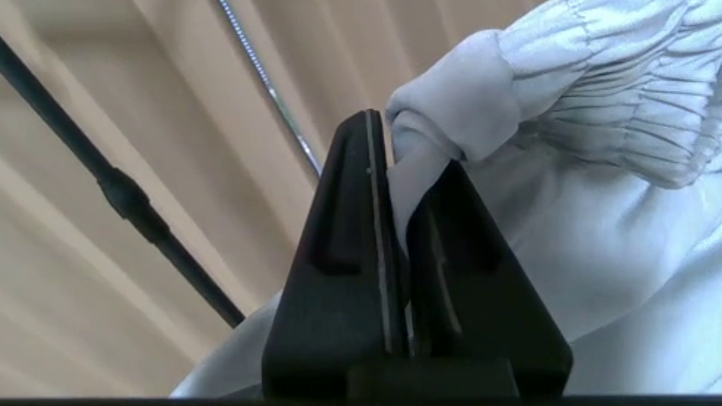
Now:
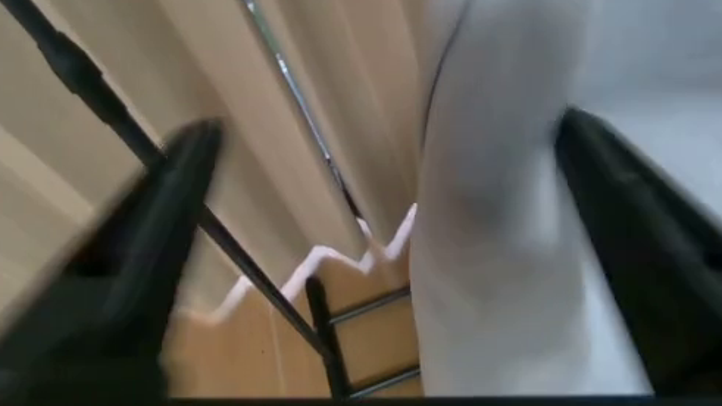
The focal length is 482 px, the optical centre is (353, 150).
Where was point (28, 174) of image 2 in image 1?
[86, 264]
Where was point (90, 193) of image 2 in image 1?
[138, 282]
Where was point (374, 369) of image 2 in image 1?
out of view
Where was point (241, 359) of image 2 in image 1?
out of view
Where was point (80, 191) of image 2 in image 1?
[129, 281]
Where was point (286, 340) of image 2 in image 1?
out of view
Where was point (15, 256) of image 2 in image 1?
[68, 337]
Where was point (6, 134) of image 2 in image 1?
[70, 230]
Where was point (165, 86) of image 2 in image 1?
[209, 190]
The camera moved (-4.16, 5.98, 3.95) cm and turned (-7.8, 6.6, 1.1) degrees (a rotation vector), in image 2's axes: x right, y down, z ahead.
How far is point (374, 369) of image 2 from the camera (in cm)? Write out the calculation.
Same point in image 1: out of view, so can't triangulate
Estimated depth ≈ 95.3 cm
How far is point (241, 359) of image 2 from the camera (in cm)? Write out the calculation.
Same point in image 1: out of view, so can't triangulate
Estimated depth ≈ 104.9 cm
